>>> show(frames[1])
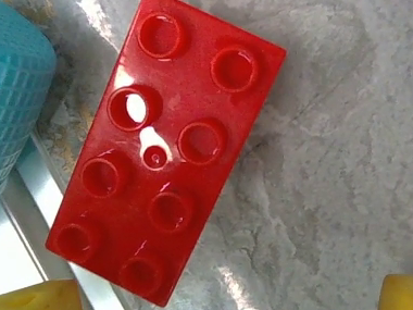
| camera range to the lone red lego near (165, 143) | 90mm |
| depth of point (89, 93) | 111mm |
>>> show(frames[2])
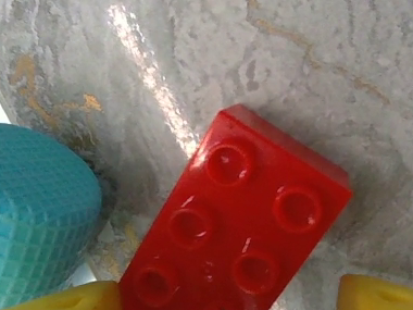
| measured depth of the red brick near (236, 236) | 88mm |
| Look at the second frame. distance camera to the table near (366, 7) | 92mm |
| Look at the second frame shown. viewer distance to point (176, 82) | 107mm |
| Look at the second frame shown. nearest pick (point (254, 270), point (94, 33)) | point (254, 270) |
